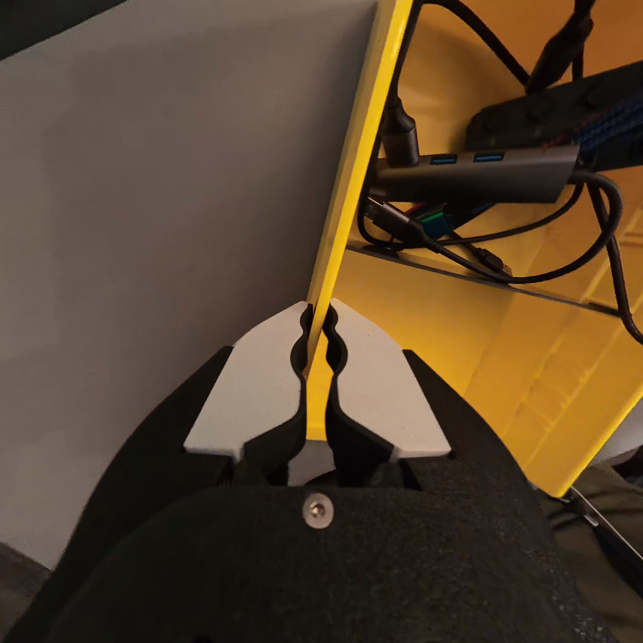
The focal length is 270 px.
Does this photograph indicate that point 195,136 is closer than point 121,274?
Yes

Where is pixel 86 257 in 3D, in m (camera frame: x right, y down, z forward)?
(-0.159, -0.043, 0.182)

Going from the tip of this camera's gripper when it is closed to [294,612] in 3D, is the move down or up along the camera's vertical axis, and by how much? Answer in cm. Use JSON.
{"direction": "down", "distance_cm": 5.0}

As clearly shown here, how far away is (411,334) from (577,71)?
18.3 cm

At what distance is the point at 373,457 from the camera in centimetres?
6.6

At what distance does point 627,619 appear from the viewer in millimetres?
298

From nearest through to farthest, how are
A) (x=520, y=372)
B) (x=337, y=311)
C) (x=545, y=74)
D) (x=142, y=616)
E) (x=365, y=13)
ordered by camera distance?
(x=142, y=616) → (x=337, y=311) → (x=545, y=74) → (x=365, y=13) → (x=520, y=372)

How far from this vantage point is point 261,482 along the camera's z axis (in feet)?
0.18

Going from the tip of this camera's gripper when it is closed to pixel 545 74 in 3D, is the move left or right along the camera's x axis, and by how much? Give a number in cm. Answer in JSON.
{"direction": "right", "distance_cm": 11.4}

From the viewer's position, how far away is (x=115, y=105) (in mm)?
155

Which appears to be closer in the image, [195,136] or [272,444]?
[272,444]

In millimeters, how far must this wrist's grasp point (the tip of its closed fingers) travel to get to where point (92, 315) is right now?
174

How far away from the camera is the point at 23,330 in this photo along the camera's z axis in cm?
19.3

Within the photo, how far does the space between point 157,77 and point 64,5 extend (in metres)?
0.05

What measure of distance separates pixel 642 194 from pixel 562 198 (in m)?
0.04

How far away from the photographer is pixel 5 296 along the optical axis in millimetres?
184

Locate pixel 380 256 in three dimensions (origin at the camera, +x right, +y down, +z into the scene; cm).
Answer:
(3.5, -3.8, 15.8)

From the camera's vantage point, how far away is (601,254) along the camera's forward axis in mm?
185

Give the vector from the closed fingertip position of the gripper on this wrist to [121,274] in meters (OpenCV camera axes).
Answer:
(-0.140, -0.025, 0.046)

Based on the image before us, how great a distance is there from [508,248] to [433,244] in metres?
0.10

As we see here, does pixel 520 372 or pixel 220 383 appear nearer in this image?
pixel 220 383

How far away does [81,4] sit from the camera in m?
0.14

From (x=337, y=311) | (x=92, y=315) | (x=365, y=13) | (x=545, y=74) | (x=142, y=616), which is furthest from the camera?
(x=92, y=315)

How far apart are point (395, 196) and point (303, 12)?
11.5 cm

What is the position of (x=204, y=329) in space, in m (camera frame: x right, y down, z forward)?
(-0.093, 0.006, 0.215)

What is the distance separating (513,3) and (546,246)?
155 millimetres

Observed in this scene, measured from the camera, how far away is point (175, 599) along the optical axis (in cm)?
3.9
